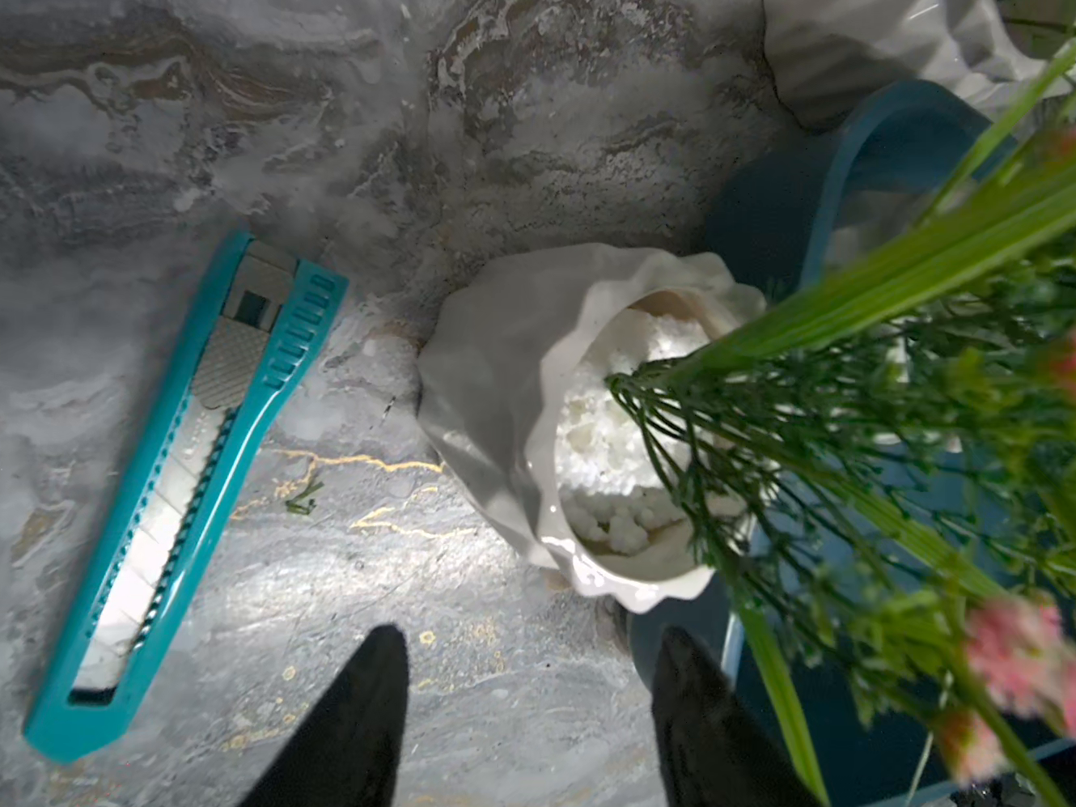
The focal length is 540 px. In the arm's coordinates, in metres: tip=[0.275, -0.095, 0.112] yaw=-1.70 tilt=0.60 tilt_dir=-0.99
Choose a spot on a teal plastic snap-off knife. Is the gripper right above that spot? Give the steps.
Teal plastic snap-off knife: at (266, 306)
Spot straight below the gripper: (399, 492)
Error right in the picture ≈ -0.039 m
Error up in the picture ≈ 0.058 m
Picture right, in the arm's axes = (cos(yaw), sin(yaw)) = (cos(-1.70), sin(-1.70)) = (-0.129, -0.992)
Picture up, in the arm's axes = (-sin(yaw), cos(yaw)) = (0.992, -0.129)
Move = error right * picture right + error up * picture up = -0.039 * (-0.129, -0.992) + 0.058 * (0.992, -0.129) = (0.063, 0.031) m
New position = tip + move = (0.275, -0.095) + (0.063, 0.031) = (0.338, -0.064) m
Distance to move = sqrt(0.063^2 + 0.031^2) = 0.070 m
Lined up (within 0.02 m)? 0.070 >= 0.02, so no
